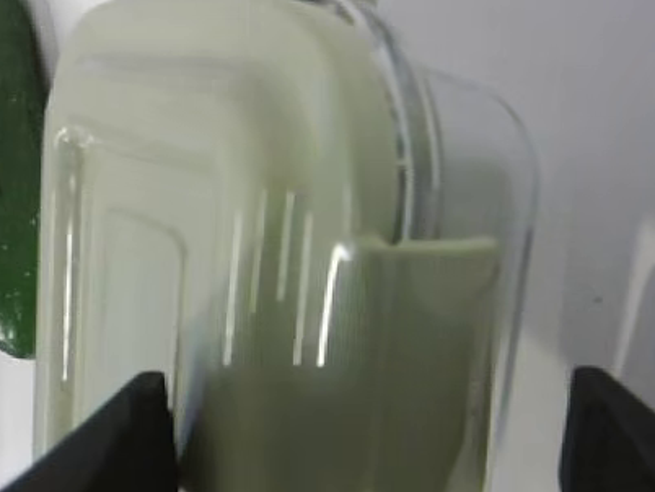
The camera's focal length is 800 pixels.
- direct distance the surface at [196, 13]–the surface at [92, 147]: 34 millimeters
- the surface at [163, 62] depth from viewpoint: 123 millimeters
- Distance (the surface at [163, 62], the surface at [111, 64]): 17 millimeters
